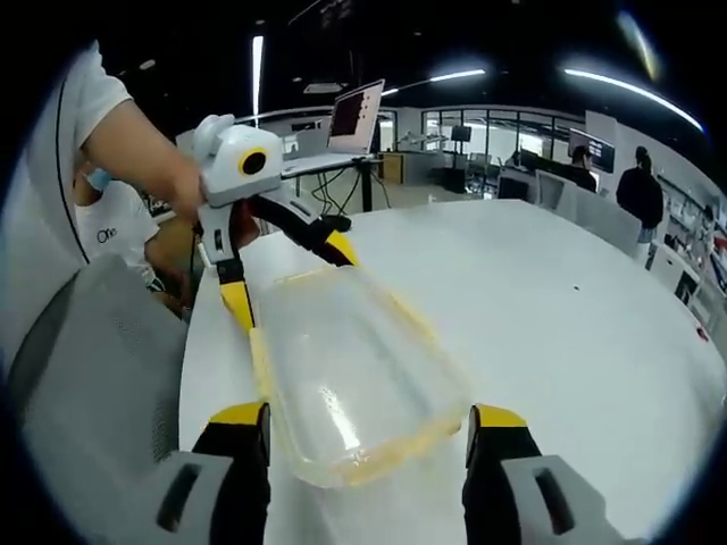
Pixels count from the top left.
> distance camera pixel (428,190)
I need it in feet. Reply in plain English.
I'd say 14.4 feet.
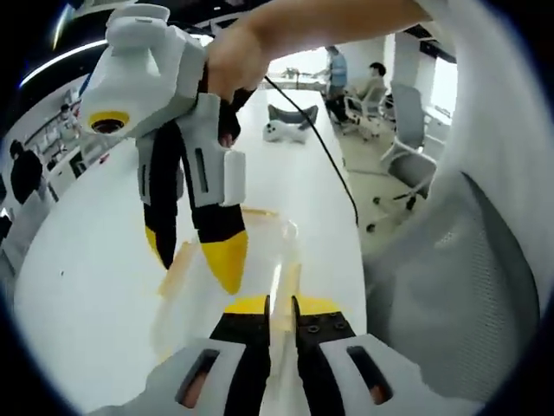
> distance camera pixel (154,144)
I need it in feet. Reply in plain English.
I'd say 0.3 feet.
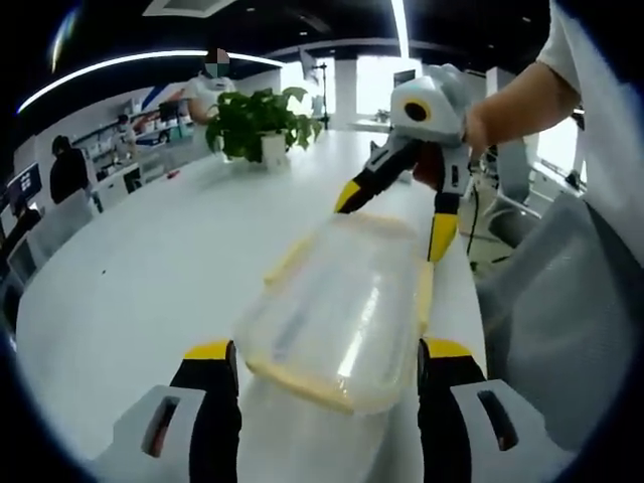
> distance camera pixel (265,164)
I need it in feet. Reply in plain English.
I'd say 2.0 feet.
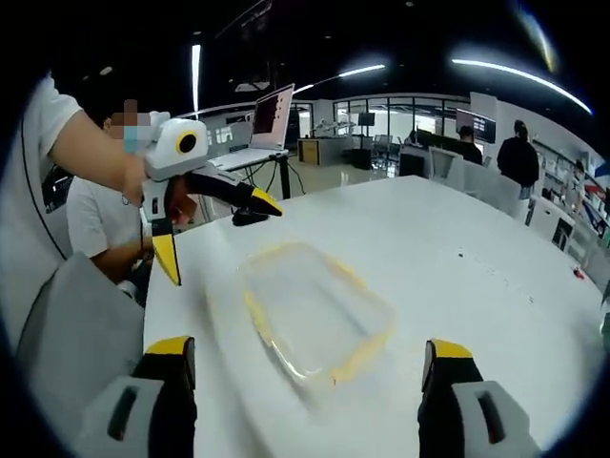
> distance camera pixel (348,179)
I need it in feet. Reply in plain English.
I'd say 12.1 feet.
